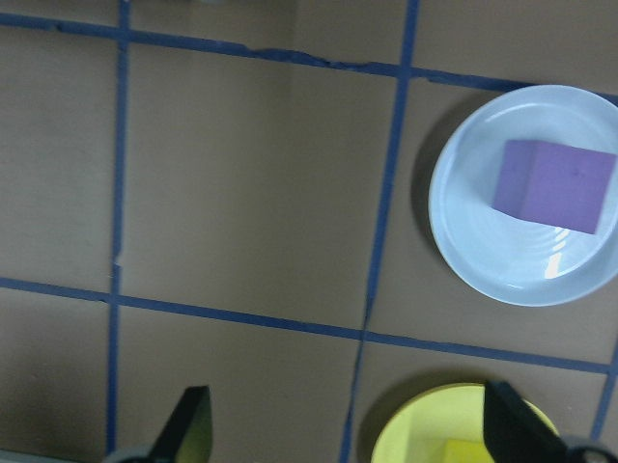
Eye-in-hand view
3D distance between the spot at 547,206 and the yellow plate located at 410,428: 0.247 m.
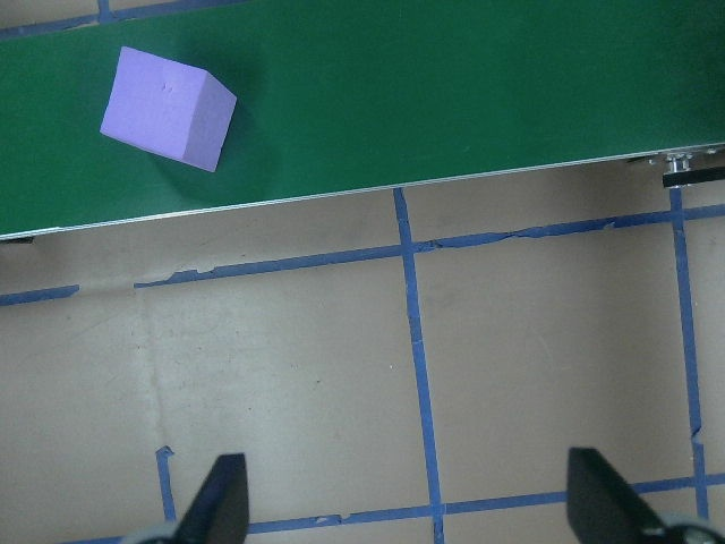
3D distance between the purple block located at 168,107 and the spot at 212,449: 0.312 m.
